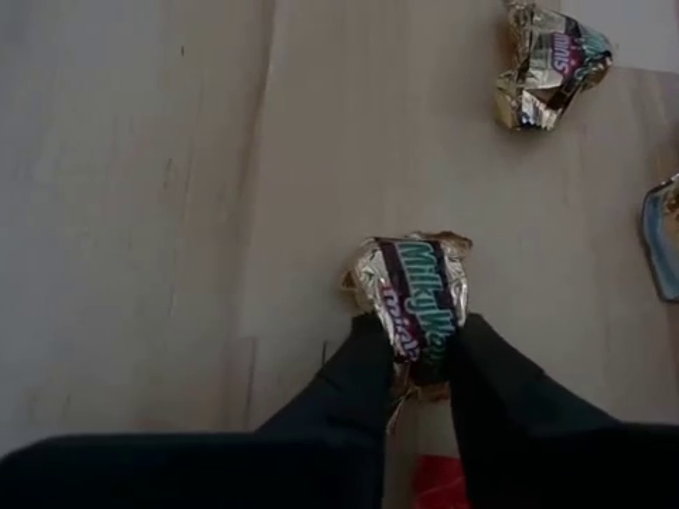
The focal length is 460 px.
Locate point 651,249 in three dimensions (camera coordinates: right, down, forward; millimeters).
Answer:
(85, -1, 121)

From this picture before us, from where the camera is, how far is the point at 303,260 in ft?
0.378

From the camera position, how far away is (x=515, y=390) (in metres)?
0.067

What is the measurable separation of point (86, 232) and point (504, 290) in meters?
0.104

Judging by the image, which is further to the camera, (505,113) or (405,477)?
(505,113)

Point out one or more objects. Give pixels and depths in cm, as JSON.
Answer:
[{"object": "worktop", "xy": [92, 212], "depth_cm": 11.5}, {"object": "gold-foil candy", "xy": [415, 296], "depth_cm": 9.8}]

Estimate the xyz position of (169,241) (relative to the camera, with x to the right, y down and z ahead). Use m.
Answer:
(-0.041, -0.003, 0.114)

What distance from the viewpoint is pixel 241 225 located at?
0.117 metres

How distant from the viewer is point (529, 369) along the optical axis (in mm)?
74

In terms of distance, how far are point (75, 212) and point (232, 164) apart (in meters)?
0.039

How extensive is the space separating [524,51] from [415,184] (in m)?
0.046

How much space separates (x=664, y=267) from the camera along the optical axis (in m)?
0.117

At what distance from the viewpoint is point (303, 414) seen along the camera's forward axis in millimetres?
62

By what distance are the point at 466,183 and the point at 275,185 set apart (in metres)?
0.051

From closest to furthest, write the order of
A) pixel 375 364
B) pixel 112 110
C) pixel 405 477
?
pixel 375 364, pixel 405 477, pixel 112 110

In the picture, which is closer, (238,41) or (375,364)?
(375,364)

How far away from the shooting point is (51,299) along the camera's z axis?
10.9cm

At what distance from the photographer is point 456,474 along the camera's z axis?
99mm
